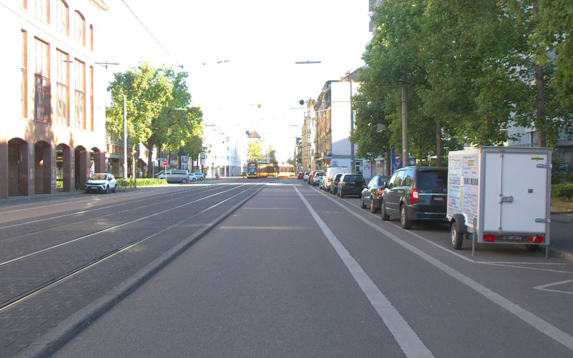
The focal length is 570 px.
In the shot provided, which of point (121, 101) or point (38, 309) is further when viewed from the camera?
point (121, 101)

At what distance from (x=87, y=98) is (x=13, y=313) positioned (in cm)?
4580

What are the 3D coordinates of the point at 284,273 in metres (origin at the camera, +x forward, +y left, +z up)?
(8.70, 0.02, -1.37)

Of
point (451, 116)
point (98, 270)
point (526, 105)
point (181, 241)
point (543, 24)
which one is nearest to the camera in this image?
point (98, 270)

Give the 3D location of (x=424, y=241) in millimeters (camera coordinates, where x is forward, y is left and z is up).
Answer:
(13240, -3184, -1386)

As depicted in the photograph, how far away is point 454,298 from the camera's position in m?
7.16

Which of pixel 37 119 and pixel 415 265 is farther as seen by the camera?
pixel 37 119

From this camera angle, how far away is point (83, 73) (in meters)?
48.5

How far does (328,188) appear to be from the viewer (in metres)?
46.1

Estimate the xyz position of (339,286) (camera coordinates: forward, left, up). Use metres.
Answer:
(7.78, -0.72, -1.39)

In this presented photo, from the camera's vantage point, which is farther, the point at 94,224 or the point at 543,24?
the point at 94,224

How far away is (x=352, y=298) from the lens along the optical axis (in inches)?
277

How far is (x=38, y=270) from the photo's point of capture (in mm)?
8679

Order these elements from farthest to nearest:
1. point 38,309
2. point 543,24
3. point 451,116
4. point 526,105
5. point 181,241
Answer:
point 451,116
point 526,105
point 543,24
point 181,241
point 38,309

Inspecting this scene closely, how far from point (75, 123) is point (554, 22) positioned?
41.0 metres

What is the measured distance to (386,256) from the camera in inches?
423

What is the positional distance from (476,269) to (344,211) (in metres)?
13.7

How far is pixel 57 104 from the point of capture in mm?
42944

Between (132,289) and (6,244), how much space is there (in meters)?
6.14

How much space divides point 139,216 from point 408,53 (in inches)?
784

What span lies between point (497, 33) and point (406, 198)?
1031 centimetres

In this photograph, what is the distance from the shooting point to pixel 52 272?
8.47 metres

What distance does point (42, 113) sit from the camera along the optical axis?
40.1 metres
